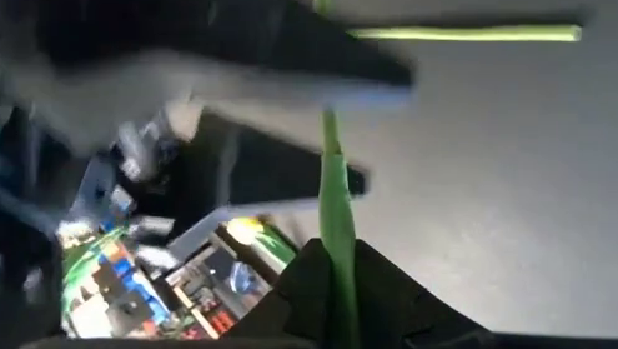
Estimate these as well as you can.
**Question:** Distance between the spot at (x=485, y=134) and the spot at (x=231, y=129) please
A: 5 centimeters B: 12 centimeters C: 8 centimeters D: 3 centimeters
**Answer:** B

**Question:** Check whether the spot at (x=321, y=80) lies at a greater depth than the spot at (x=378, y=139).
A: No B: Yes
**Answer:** A

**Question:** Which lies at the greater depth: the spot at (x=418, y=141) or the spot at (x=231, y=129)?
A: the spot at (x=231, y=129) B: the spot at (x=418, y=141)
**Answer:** B

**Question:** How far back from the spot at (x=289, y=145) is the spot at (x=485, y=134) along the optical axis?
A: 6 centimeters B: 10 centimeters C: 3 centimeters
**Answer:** C

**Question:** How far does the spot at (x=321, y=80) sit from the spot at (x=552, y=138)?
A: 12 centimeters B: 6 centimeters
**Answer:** A

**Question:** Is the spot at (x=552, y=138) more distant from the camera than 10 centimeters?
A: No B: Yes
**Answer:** B

